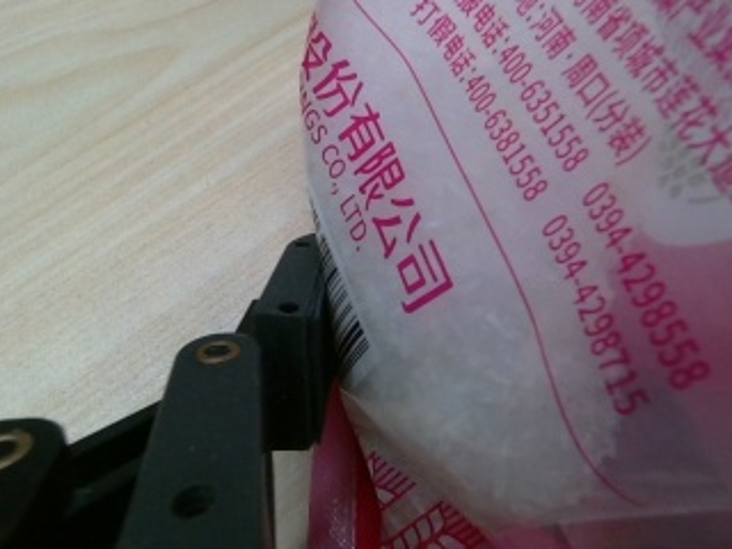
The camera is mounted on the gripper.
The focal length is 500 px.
The distance between the lens and the packet near 550,229 is 5.7cm.
The real-world distance between the packet near 550,229 and the spot at pixel 88,271 is approximately 10.7cm.
As the crow flies, the spot at pixel 385,252 to the spot at pixel 156,314 is 6.6cm.
